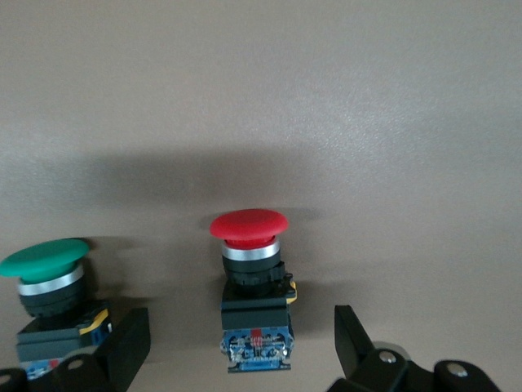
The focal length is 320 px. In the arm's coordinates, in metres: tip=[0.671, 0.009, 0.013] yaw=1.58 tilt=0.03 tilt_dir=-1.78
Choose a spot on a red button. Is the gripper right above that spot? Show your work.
Red button: pixel (250, 295)
Going straight down, the gripper lands at: (242, 312)
Error right in the image ≈ 0.005 m
Error up in the image ≈ 0.010 m
Image right, in the arm's axes = (cos(yaw), sin(yaw)) = (cos(1.58), sin(1.58)) = (-0.009, 1.000)
Image up, in the arm's axes = (-sin(yaw), cos(yaw)) = (-1.000, -0.009)
Move = error right × image right + error up × image up = 0.005 × (-0.009, 1.000) + 0.010 × (-1.000, -0.009) = (-0.010, 0.005) m
New position = tip + move = (0.671, 0.009) + (-0.010, 0.005) = (0.661, 0.014) m
Length of the move = √((-0.010)² + 0.005²) = 0.011 m
Lined up (within 0.02 m)? 0.011 < 0.02, so yes
